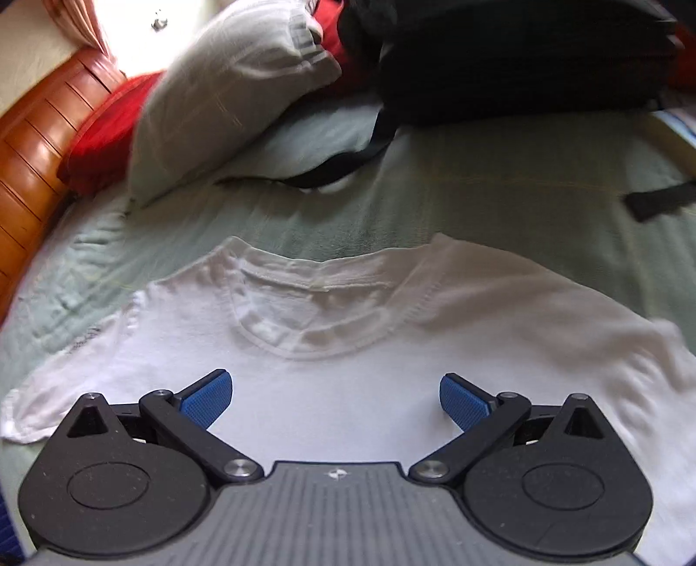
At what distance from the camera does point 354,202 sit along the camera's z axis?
252 mm

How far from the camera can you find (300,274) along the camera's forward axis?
0.222 metres

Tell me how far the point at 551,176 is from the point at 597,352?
0.152m

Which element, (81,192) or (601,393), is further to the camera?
(81,192)

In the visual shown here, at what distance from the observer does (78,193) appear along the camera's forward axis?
2.115ft

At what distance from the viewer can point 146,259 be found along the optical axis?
32.4 cm

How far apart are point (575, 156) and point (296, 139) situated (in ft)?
0.995

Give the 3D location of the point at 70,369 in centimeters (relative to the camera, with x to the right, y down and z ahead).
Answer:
(-29.7, 8.0, 26.4)

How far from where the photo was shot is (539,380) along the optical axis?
0.132 metres

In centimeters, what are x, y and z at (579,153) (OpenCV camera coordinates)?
(21.7, -13.0, 20.7)

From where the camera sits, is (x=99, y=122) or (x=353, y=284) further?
(x=99, y=122)

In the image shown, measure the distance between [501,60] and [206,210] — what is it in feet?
1.050

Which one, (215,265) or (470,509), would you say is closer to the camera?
(470,509)

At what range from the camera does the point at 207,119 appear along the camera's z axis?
33.7 cm

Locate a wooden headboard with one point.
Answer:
(35, 139)

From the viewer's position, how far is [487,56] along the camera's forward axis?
0.170m

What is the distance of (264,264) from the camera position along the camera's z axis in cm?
24.3

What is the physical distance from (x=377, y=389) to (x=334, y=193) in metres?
0.174
